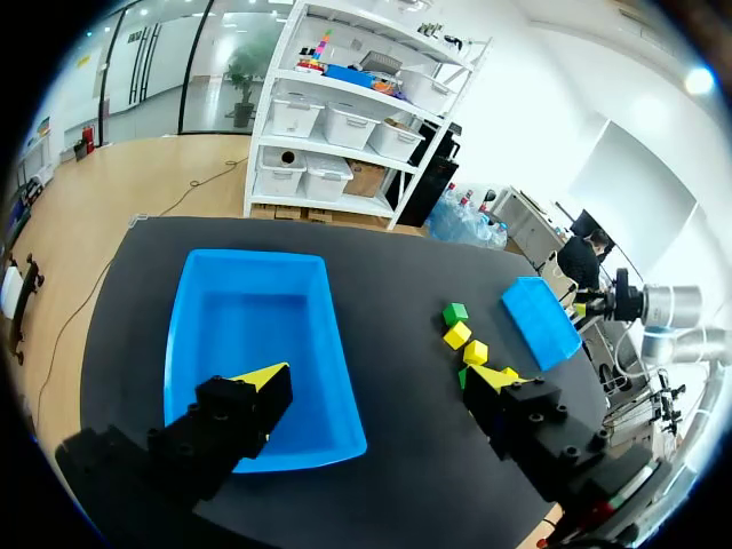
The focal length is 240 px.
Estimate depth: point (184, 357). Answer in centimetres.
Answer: about 17.5 centimetres
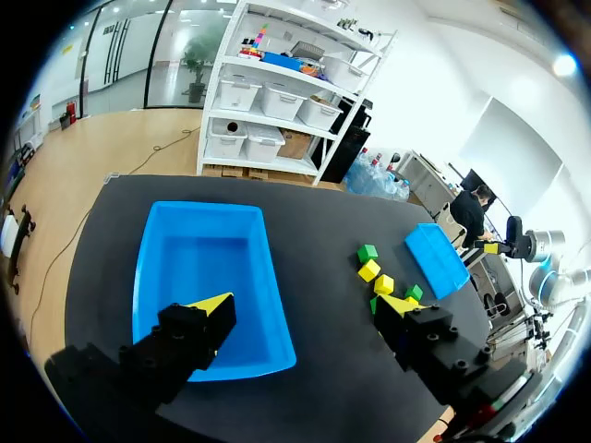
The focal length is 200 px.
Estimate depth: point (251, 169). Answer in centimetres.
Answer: about 163.7 centimetres
